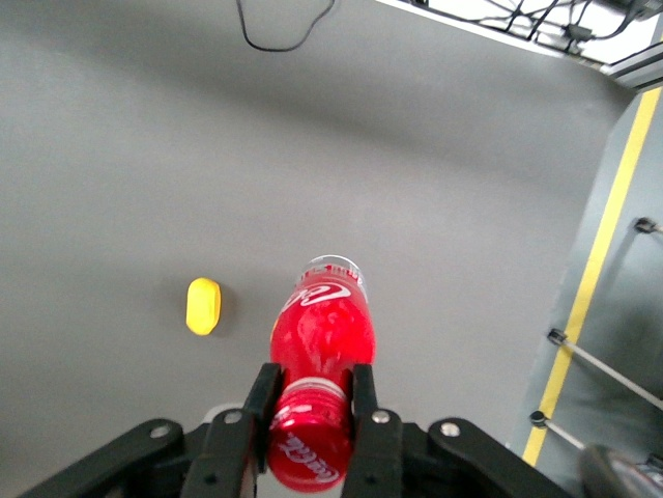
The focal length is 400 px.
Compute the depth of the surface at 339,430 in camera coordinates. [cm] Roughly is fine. 11
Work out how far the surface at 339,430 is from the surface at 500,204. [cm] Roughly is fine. 58
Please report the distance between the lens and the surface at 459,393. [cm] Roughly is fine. 65
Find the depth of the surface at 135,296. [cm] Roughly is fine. 60
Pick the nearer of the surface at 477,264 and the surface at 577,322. surface at 477,264
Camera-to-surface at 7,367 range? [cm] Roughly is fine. 60
